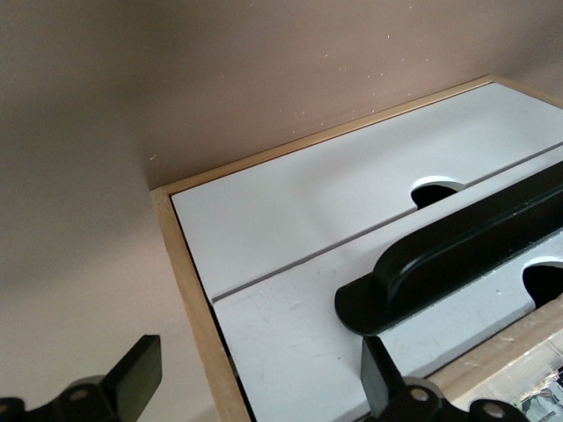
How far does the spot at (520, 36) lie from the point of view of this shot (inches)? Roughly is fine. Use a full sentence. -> Seen from the camera, the spot at (520, 36) lies at a depth of 13 in.
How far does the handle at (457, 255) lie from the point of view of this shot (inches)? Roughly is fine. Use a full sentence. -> Seen from the camera, the handle at (457, 255) lies at a depth of 7 in.
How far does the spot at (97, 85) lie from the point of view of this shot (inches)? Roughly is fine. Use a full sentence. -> Seen from the camera, the spot at (97, 85) lies at a depth of 8 in.
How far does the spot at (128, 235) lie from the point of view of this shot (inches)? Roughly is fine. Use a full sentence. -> Seen from the camera, the spot at (128, 235) lies at a depth of 11 in.
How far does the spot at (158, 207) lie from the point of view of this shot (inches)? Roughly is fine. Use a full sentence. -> Seen from the camera, the spot at (158, 207) lies at a depth of 10 in.
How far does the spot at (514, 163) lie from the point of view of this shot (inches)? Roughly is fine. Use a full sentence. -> Seen from the camera, the spot at (514, 163) lies at a depth of 10 in.
